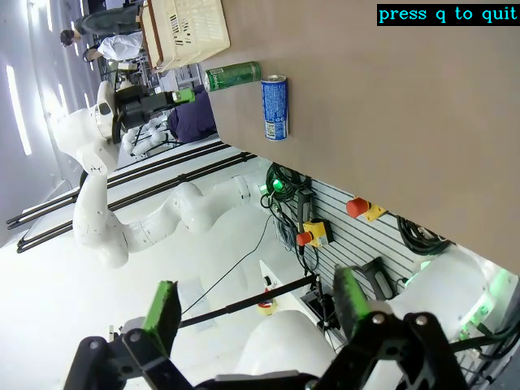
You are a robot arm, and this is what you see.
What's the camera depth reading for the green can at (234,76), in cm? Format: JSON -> {"estimate_cm": 63.5}
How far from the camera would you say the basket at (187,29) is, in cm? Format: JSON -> {"estimate_cm": 68.8}
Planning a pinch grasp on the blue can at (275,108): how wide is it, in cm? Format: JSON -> {"estimate_cm": 5.1}
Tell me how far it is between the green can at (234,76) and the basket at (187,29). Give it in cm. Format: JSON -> {"estimate_cm": 23.2}
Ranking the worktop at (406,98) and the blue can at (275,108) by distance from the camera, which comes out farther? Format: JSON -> {"estimate": "blue can"}
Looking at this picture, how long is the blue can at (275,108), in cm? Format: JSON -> {"estimate_cm": 14.0}
